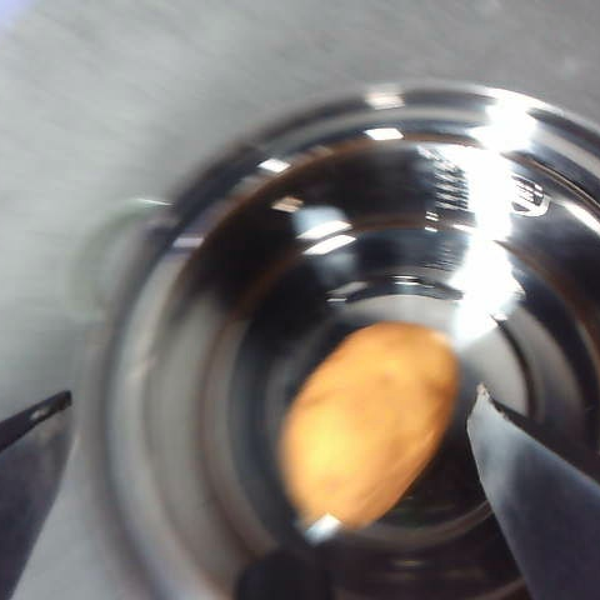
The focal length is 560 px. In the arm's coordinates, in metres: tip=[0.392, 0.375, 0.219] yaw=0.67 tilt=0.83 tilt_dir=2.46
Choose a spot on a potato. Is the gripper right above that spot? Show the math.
Potato: pixel (370, 423)
Where the gripper would land: (329, 468)
Offset right in the picture ≈ 0.017 m
Offset up in the picture ≈ 0.016 m
Picture right, in the arm's axes = (cos(yaw), sin(yaw)) = (cos(0.67), sin(0.67)) = (0.784, 0.621)
Picture up, in the arm's axes = (-sin(yaw), cos(yaw)) = (-0.621, 0.784)
Move = offset right × picture right + offset up × picture up = 0.017 × (0.784, 0.621) + 0.016 × (-0.621, 0.784) = (0.003, 0.023) m
New position = tip + move = (0.392, 0.375) + (0.003, 0.023) = (0.395, 0.398) m
Distance to move = √(0.003² + 0.023²) = 0.023 m
Lined up (within 0.02 m)? 0.023 ≥ 0.02, so no
